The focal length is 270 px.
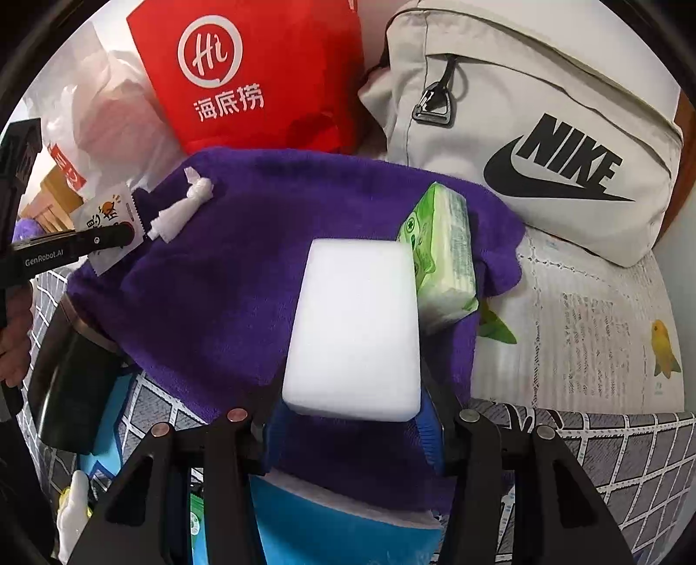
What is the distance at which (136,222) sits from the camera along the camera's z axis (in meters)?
0.176

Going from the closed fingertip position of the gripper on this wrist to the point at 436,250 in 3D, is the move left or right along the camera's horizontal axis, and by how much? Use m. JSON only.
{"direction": "right", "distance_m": 0.037}

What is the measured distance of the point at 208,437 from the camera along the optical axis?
0.062 m

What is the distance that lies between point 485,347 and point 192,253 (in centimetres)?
24.1

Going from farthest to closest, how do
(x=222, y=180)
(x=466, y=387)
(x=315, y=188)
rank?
(x=222, y=180) → (x=315, y=188) → (x=466, y=387)

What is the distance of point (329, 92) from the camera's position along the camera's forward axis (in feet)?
0.604

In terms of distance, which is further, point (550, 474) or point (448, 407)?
point (448, 407)

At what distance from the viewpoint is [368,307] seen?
0.108 m

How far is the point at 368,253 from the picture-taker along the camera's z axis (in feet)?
0.407

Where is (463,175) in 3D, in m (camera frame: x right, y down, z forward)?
(0.084, -0.091, 0.178)

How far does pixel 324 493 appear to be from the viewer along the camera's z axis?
7.5cm

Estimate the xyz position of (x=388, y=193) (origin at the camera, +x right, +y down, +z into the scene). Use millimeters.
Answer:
(27, -81, 199)

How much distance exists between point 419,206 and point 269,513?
0.167 metres

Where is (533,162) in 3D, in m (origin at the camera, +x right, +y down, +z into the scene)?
(0.130, -0.096, 0.144)

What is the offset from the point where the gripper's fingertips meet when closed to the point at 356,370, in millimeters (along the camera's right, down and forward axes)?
(0, -10, -37)

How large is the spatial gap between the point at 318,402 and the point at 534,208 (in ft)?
0.669

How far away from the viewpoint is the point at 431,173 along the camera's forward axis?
18.3 centimetres

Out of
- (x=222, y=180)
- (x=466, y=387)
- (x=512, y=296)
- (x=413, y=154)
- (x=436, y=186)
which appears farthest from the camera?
(x=222, y=180)

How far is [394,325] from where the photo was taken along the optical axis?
10.3 centimetres

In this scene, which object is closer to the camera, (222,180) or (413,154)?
(413,154)

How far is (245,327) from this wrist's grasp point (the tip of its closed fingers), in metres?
0.080

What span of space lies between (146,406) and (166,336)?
5.7 cm

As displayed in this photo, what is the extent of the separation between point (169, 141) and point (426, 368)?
40.7 cm

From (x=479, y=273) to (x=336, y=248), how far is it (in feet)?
0.253

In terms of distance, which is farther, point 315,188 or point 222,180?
point 222,180

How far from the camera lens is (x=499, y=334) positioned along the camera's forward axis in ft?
0.495

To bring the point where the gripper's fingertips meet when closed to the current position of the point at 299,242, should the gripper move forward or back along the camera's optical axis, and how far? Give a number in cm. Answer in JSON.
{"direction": "forward", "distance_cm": 6.7}
